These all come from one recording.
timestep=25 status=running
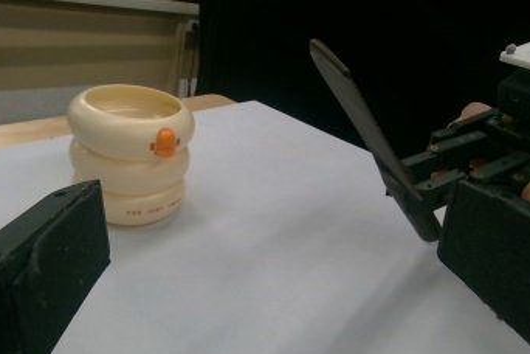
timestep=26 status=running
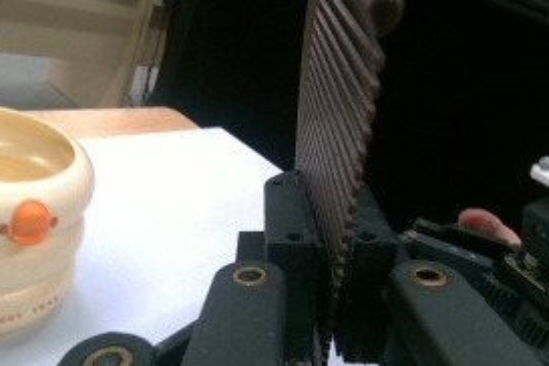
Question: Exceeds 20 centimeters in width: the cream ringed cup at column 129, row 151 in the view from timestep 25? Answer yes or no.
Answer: No

